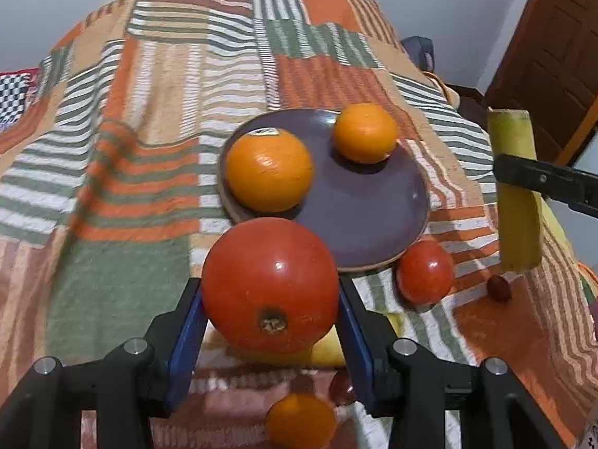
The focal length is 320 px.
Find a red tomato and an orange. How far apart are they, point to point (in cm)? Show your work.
Red tomato: at (269, 276), depth ≈ 9.3 cm
Orange: at (269, 170), depth ≈ 22.6 cm
Gap in the image plane ≈ 4.5 cm
Depth gap = 22.6 − 9.3 = 13.3 cm
Total distance = √(gap in the image plane² + depth gap²) = √(4.5² + 13.3²) = 14.0 cm
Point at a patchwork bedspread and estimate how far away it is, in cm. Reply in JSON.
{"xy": [32, 198], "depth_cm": 22.6}
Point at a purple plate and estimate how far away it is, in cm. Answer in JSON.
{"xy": [368, 212], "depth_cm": 27.1}
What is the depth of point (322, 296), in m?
0.097
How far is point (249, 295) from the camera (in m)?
0.092
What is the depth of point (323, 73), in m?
0.414
